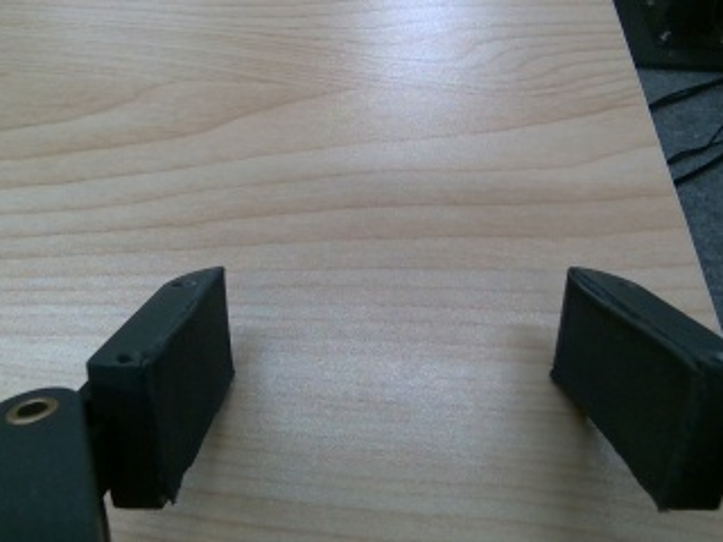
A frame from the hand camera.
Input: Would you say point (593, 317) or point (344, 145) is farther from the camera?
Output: point (344, 145)
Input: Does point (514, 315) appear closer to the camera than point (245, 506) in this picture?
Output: nope
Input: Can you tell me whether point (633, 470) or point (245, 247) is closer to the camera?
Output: point (633, 470)
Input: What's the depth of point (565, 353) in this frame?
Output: roughly 10 cm
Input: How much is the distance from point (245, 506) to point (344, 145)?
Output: roughly 9 cm
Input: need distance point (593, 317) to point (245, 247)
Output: roughly 8 cm
